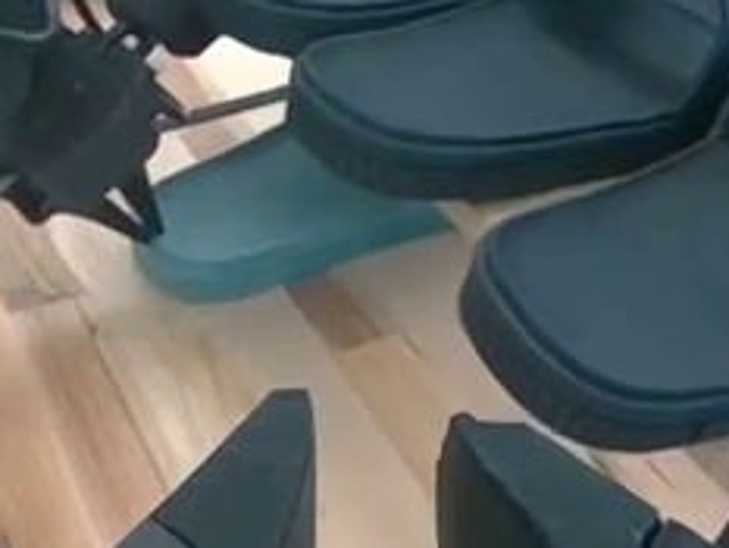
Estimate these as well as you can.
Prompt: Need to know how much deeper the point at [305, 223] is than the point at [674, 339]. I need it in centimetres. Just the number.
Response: 25

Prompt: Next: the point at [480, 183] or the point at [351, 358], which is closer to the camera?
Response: point at [480, 183]

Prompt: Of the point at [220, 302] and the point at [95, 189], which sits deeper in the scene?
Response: point at [220, 302]

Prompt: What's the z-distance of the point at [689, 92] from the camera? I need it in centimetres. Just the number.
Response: 35

